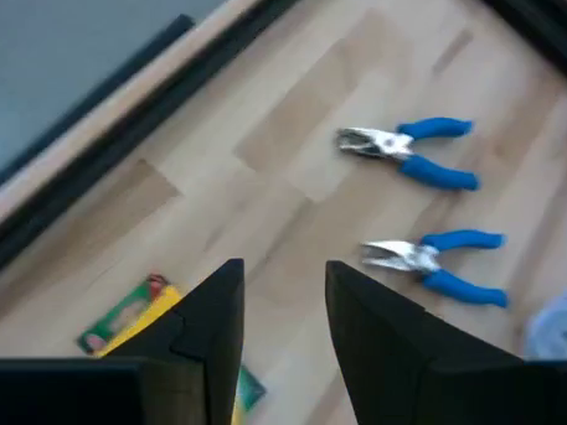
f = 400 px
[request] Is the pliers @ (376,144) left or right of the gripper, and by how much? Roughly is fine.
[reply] Right 0.10 m
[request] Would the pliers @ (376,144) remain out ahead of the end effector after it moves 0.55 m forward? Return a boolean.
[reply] False
